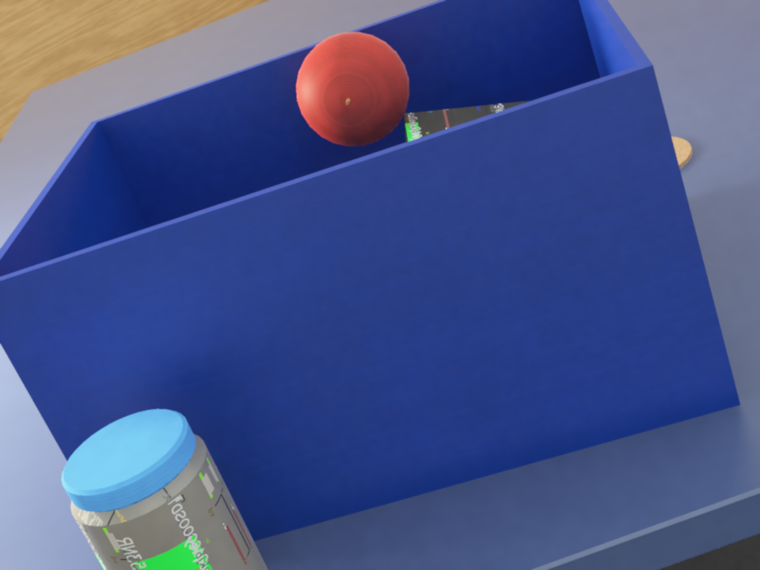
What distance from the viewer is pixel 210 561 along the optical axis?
2.091 ft

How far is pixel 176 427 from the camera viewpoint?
2.096 feet

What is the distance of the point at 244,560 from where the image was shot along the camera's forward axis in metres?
0.66

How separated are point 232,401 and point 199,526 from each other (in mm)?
99

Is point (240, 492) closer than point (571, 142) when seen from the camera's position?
No

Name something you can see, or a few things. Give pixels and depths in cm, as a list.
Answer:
- jar (156, 499): 61.5 cm

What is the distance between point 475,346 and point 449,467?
3.42 inches

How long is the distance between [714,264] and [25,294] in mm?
483

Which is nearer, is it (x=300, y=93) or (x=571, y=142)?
(x=571, y=142)

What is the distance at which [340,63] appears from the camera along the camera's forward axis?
827mm

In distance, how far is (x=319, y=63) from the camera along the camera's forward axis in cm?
83.4

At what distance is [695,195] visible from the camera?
3.168 ft

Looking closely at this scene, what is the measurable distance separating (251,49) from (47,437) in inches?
45.56

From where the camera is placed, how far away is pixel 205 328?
0.69 meters

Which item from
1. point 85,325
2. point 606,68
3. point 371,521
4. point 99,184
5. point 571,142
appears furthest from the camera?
point 99,184

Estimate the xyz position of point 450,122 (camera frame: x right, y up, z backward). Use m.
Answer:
(0.051, 0.118, -0.854)

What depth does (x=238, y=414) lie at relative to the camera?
713 mm

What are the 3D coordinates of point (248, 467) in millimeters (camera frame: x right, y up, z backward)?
(-81, -113, -730)
